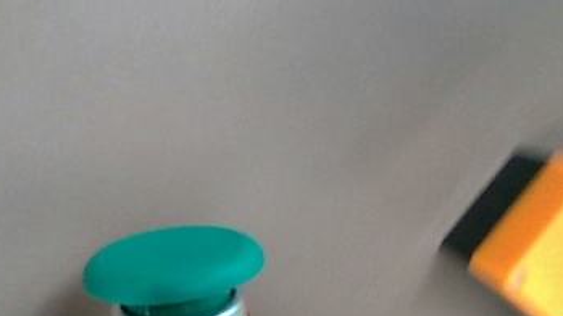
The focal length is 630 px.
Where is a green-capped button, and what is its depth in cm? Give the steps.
Pixel: (178, 271)
Edges: (84, 276), (261, 267)
Apparent size = sqrt((261 - 84)**2 + (276 - 267)**2) = 177 px
Physical size ~ 3.9 cm
Distance from the camera = focal length * physical size / apparent size = 630 * 3.9 / 177 = 13.9 cm
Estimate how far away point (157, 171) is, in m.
0.310
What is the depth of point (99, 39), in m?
0.290
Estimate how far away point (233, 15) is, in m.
0.298
